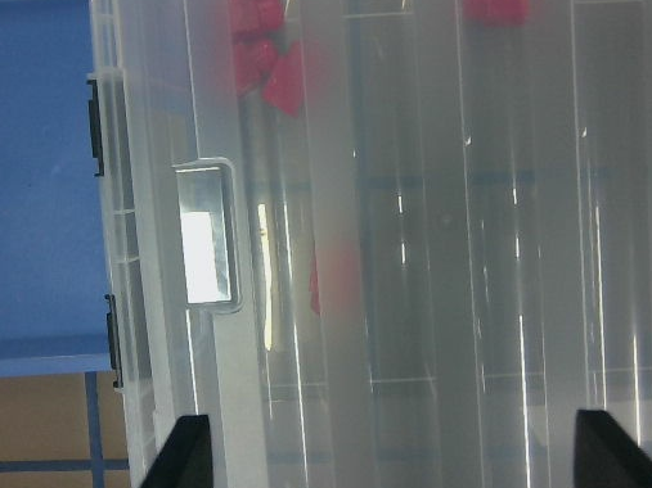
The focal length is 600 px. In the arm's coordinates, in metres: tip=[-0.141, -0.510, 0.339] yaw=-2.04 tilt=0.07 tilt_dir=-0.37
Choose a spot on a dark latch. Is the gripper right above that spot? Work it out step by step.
Dark latch: pixel (95, 126)
Spot straight below the gripper: (364, 264)
Gap right in the image: about -0.136 m
Gap up in the image: about 0.097 m
Image right, in the arm's axes = (cos(yaw), sin(yaw)) = (cos(-2.04), sin(-2.04)) = (-0.452, -0.892)
Image up, in the arm's axes = (-sin(yaw), cos(yaw)) = (0.892, -0.452)
Move = gap right * image right + gap up * image up = -0.136 * (-0.452, -0.892) + 0.097 * (0.892, -0.452) = (0.148, 0.077) m
Goal = tip + move = (-0.141, -0.510) + (0.148, 0.077) = (0.007, -0.433) m
Distance to move = sqrt(0.148^2 + 0.077^2) = 0.167 m
Lined up (within 0.02 m)? 0.167 >= 0.02, so no
